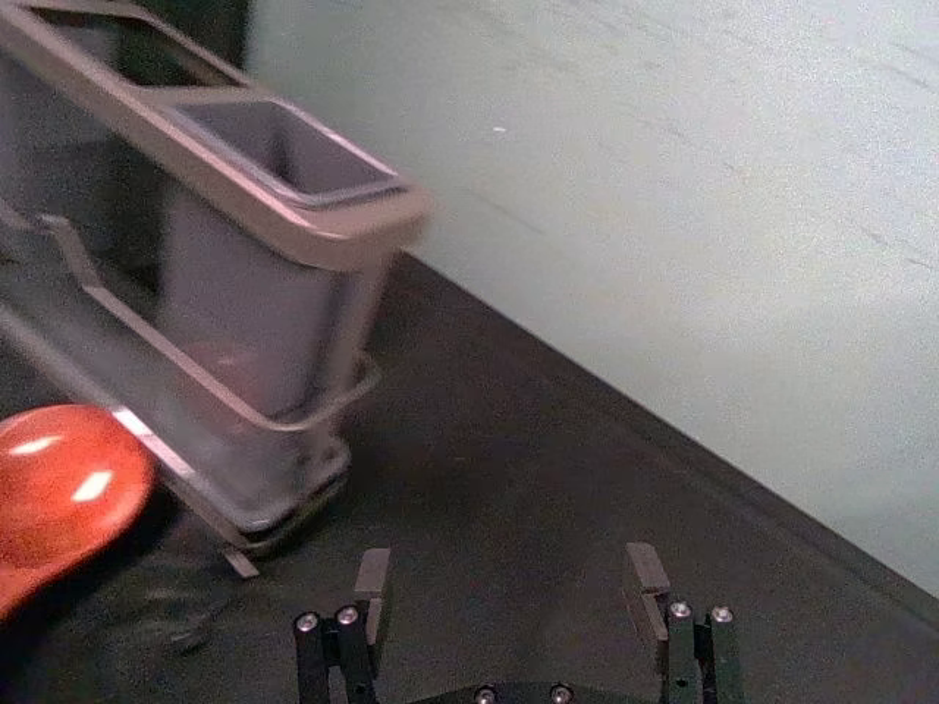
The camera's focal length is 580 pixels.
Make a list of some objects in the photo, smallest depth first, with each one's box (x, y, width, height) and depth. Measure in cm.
- gray plastic utensil holder: [0, 0, 428, 549], 20.0 cm
- orange spoon: [0, 405, 154, 215], 22.2 cm

